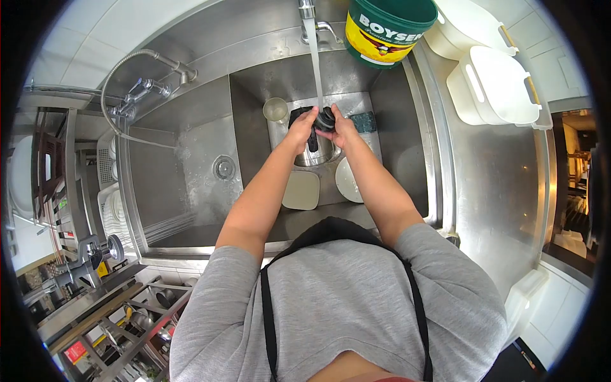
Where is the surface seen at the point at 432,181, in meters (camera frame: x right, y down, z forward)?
(0.323, -0.031, 0.420)

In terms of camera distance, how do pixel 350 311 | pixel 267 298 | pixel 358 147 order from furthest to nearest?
pixel 358 147 > pixel 267 298 > pixel 350 311

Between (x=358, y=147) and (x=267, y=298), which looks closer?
(x=267, y=298)

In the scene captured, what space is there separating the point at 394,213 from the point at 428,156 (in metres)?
0.230

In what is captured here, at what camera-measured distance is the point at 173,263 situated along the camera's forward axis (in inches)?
19.59

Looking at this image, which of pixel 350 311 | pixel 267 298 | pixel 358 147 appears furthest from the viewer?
pixel 358 147

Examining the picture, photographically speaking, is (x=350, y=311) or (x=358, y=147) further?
(x=358, y=147)

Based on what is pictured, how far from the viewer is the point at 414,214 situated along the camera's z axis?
29.5cm

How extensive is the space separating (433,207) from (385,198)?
22.2cm

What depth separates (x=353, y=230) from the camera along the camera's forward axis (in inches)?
10.54

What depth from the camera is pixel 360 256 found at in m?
0.221

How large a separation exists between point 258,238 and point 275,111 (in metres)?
0.603

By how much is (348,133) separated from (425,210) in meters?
0.287

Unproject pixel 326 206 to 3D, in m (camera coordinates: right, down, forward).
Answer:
(0.087, 0.051, 0.792)

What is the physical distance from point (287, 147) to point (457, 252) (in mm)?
341

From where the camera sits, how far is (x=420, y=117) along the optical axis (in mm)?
399

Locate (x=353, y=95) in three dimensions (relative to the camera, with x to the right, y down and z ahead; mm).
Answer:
(209, -422, 750)

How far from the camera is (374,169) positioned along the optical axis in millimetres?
353

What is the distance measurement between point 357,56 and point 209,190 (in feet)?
2.476

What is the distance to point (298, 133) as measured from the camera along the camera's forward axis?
0.394m

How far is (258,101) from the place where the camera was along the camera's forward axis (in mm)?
650

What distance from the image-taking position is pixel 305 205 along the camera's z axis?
0.773 metres
